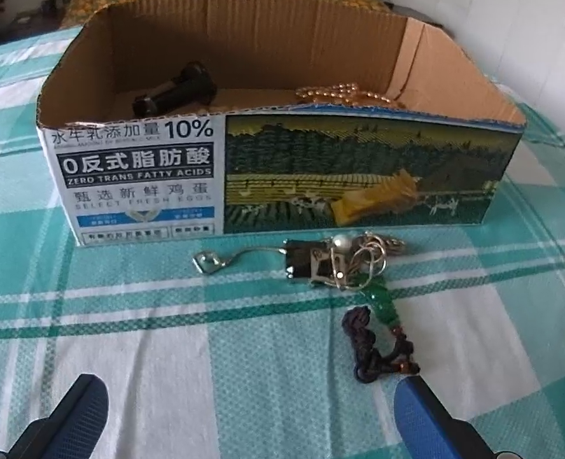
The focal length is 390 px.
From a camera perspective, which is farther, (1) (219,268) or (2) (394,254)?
(2) (394,254)

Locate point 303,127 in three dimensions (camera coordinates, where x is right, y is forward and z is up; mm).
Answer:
(10, 182, 48)

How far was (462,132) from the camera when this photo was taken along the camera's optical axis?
200 millimetres

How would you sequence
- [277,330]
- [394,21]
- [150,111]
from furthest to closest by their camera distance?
[394,21] → [150,111] → [277,330]

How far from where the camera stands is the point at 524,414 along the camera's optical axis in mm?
163

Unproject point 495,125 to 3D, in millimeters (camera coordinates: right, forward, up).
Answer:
(124, 199, 63)

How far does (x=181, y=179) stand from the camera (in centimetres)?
19.0

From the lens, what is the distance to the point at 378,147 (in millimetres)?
199

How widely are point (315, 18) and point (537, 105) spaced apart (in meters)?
2.142

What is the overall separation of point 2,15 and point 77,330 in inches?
99.19

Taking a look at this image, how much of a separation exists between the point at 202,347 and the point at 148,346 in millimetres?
26

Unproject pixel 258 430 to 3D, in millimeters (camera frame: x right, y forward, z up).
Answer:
(-9, 149, -84)

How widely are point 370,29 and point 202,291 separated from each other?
0.297 m

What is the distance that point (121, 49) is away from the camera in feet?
1.003

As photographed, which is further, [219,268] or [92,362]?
[219,268]

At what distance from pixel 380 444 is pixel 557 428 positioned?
11.1cm

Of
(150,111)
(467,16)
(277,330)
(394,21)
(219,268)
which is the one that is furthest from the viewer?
(467,16)

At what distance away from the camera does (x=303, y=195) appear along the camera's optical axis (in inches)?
8.46

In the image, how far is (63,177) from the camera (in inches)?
6.81

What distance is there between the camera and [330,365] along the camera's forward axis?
0.175m

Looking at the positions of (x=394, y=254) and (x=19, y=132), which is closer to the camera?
(x=394, y=254)

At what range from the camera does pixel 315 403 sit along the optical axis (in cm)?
16.1

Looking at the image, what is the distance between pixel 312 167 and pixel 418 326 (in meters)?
0.101
